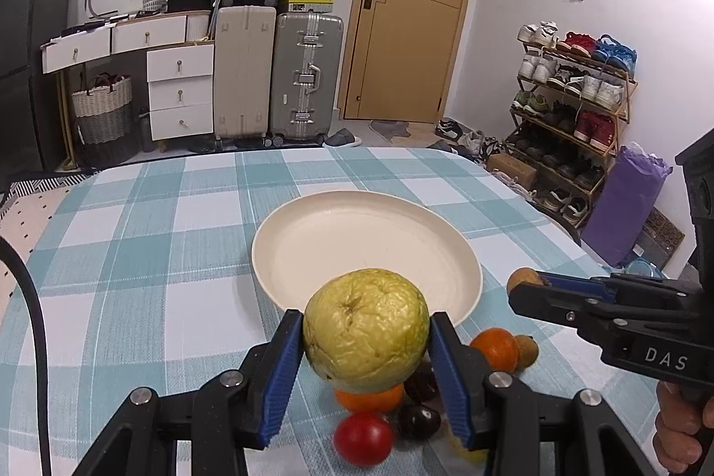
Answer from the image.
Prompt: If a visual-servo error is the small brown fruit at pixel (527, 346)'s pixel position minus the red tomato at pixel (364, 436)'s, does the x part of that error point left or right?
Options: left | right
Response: right

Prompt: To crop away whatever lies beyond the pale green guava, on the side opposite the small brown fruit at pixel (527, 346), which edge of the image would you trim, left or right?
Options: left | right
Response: left

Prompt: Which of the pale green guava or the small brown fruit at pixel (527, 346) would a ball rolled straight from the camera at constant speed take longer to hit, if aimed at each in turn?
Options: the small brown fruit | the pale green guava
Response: the small brown fruit

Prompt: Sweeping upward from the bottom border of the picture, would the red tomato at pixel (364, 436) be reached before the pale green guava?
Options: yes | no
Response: yes

